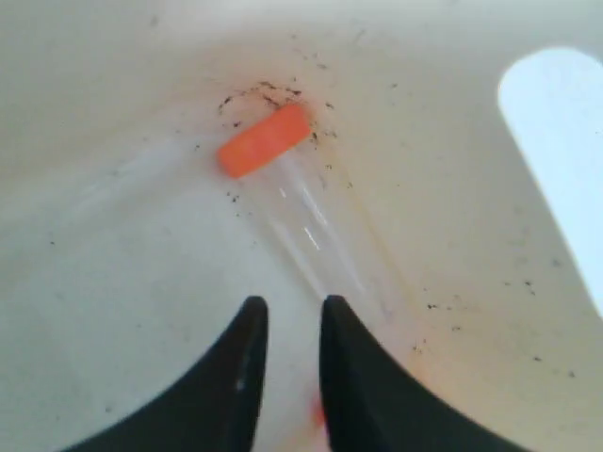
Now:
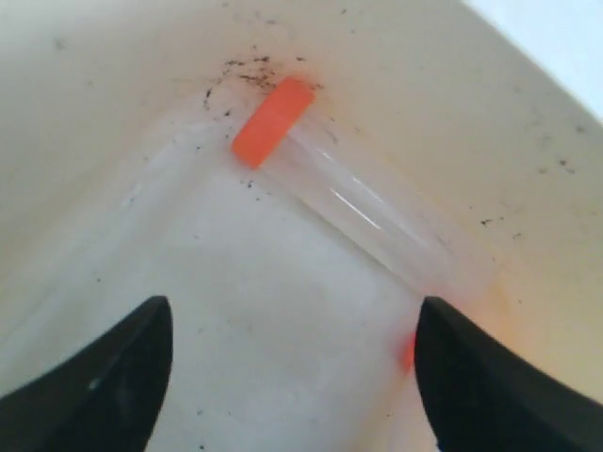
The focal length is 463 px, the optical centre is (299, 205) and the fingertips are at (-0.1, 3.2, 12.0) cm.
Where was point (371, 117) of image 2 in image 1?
[368, 178]
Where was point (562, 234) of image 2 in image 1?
[500, 341]
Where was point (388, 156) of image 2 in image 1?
[367, 217]
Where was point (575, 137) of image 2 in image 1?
[549, 268]
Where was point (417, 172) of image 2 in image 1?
[389, 242]
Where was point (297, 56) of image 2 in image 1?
[327, 101]
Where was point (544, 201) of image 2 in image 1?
[496, 309]
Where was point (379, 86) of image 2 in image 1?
[391, 156]
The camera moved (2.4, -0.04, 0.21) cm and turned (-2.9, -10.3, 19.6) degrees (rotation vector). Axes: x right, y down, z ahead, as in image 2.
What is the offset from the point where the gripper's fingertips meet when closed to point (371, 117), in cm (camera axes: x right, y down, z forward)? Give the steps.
Same point in image 1: (368, 178)
Lens distortion: small
With the camera's turn undone = (368, 178) rotated by (2.9, 10.3, -19.6) degrees = (437, 116)
Shift in x = 437 - 371 = 66 px
Pixels from centre = 437 - 299 = 138 px
Depth = (focal length · move right - pixels from centre · move ahead) / shift = (463 · 2.4 - 138 · 0.21) / 66 = (1111.2 - 28.98) / 66 = 1082.22 / 66 = 16.4 cm
Right of the camera = (x - centre x) · depth / focal length = (371 - 299) · 16.4 / 463 = 2.6 cm
Down from the camera = (y - centre y) · depth / focal length = (117 - 205) · 16.4 / 463 = -3.1 cm
From the fingertips = (right, down, depth) - fingertips = (2.6, -3.1, 16.4) - (-0.1, 3.2, 12.0) = (2.7, -6.3, 4.4) cm
Would the fingertips close on that exact spot? no
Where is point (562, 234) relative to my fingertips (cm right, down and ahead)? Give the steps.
Same point in image 1: (500, 341)
Lens distortion: small
With the camera's turn undone = (500, 341) rotated by (2.9, 10.3, -19.6) degrees = (639, 232)
Shift in x = 639 - 562 = 77 px
Pixels from centre = 639 - 299 = 340 px
Depth = (focal length · move right - pixels from centre · move ahead) / shift = (463 · 2.4 - 340 · 0.21) / 77 = (1111.2 - 71.4) / 77 = 1039.8 / 77 = 13.5 cm
Right of the camera = (x - centre x) · depth / focal length = (562 - 299) · 13.5 / 463 = 7.7 cm
Down from the camera = (y - centre y) · depth / focal length = (234 - 205) · 13.5 / 463 = 0.8 cm
From the fingertips = (right, down, depth) - fingertips = (7.7, 0.8, 13.5) - (-0.1, 3.2, 12.0) = (7.8, -2.4, 1.5) cm
Would the fingertips close on that exact spot? no
